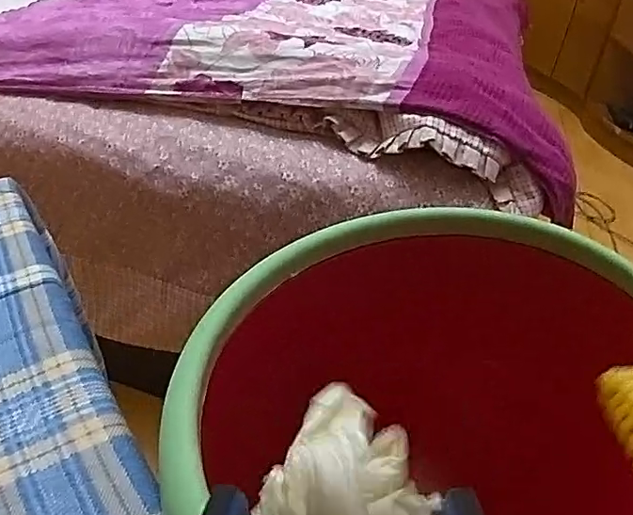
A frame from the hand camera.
When the surface at column 72, row 96 and the surface at column 613, row 258 are compared by camera distance, the farther is the surface at column 72, row 96.
When the surface at column 180, row 508 and the surface at column 559, row 270 are compared by camera distance, the farther is the surface at column 559, row 270.
The surface at column 321, row 201 lies at roughly 58 cm from the camera.
The surface at column 72, row 96 lies at a distance from the surface at column 180, row 508 of about 65 cm.
The surface at column 328, row 86 and the surface at column 325, row 112 are 3 cm apart.
The surface at column 328, row 86 lies at roughly 61 cm from the camera.
